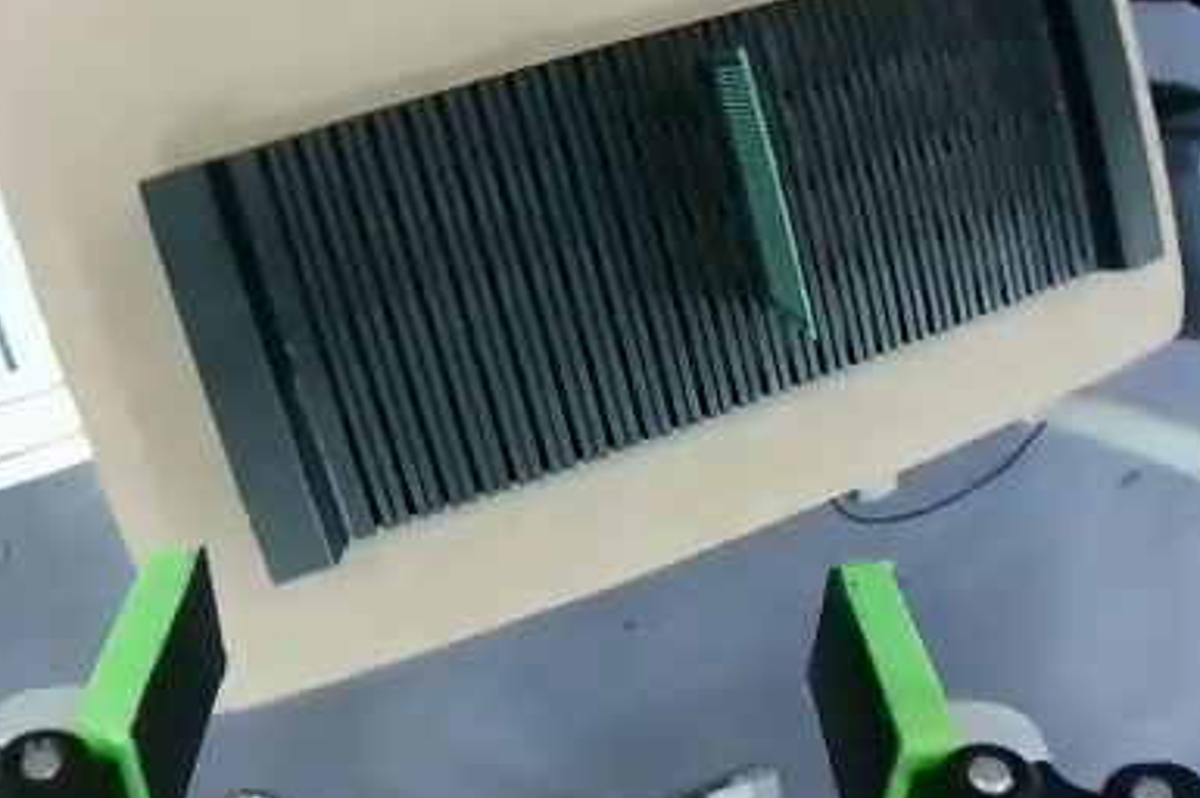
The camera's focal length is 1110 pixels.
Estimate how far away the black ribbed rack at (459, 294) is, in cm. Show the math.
True size ≈ 17.6 cm
Opposite edges: (611, 47), (732, 411)
Size in the image = √((732 − 611)² + (411 − 47)²) = 384 px
Depth = focal length × true size ÷ size in the image = 1110 × 17.6 ÷ 384 = 50.9 cm
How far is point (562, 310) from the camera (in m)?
0.489
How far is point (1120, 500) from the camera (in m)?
1.694
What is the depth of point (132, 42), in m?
0.463
